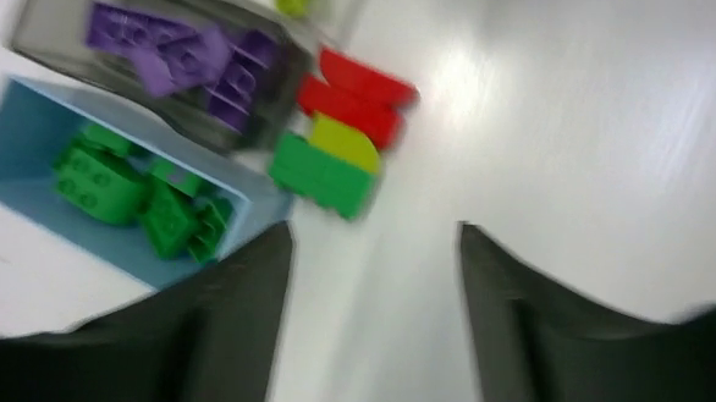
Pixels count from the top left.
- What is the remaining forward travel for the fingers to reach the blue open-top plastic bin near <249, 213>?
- 6.8 cm
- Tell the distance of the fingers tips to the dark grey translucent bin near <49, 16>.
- 27.6 cm
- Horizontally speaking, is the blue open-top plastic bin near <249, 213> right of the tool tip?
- no
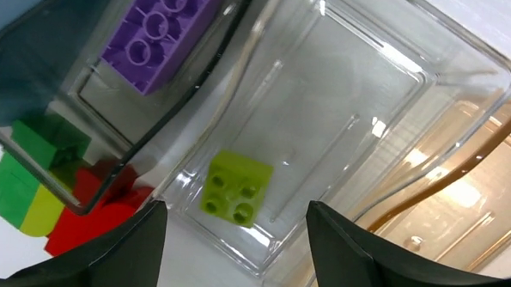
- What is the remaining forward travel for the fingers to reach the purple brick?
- 7.8 cm
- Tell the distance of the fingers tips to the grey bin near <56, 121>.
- 13.3 cm
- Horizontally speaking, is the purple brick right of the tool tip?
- no
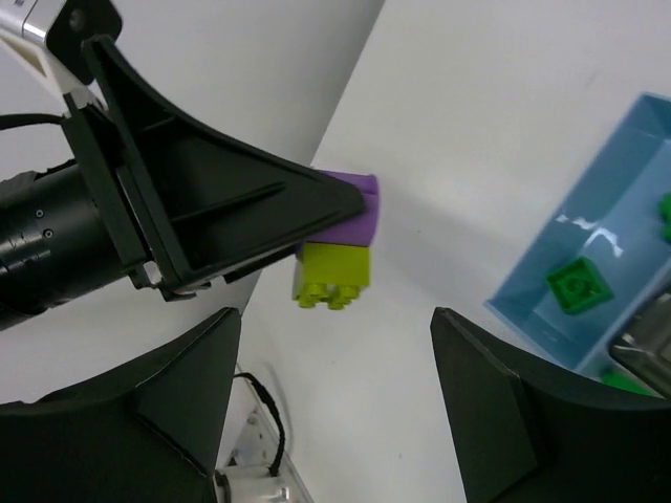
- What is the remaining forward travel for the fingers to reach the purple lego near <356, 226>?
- 5.1 cm
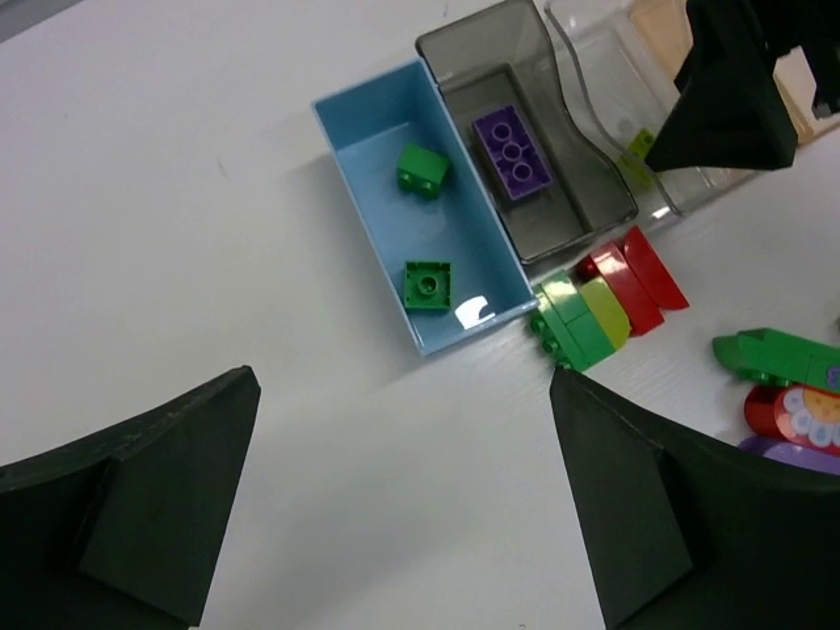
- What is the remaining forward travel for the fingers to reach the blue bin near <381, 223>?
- 20.5 cm
